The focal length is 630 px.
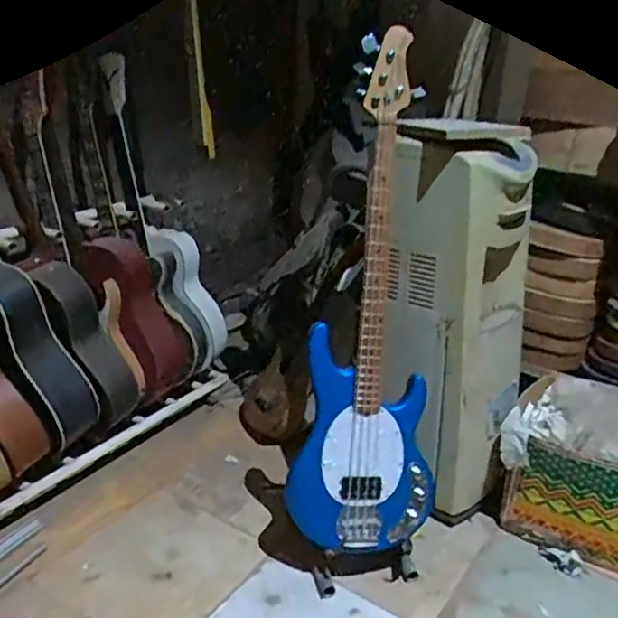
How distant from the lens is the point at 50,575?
1390mm

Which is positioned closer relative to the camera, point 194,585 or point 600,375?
point 194,585

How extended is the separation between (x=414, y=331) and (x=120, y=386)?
808 millimetres

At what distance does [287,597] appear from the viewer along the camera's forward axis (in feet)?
4.500

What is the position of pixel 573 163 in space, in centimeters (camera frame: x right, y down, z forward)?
(62.6, -34.3, 150.1)

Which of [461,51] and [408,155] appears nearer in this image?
[408,155]

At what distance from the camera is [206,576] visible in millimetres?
1438

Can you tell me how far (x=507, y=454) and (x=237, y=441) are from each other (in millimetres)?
780

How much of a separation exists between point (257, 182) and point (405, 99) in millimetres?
917

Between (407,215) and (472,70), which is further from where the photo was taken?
(472,70)

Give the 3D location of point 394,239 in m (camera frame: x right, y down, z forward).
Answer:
(0.194, -0.157, 1.442)

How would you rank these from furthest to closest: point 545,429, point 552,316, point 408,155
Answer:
1. point 552,316
2. point 545,429
3. point 408,155

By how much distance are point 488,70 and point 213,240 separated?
3.601ft

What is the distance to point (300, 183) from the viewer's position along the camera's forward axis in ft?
6.898

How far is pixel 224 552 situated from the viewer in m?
1.502

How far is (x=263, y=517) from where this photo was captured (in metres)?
1.582

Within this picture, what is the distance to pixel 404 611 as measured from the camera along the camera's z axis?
4.582ft

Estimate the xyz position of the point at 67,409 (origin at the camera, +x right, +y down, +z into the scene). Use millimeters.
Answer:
(-596, 249, 1564)

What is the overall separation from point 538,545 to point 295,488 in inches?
24.03

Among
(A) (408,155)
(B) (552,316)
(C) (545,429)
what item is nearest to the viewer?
(A) (408,155)

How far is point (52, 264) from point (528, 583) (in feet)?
4.454

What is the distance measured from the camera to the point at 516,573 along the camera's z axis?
1.435 m

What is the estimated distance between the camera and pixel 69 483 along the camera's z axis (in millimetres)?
1623
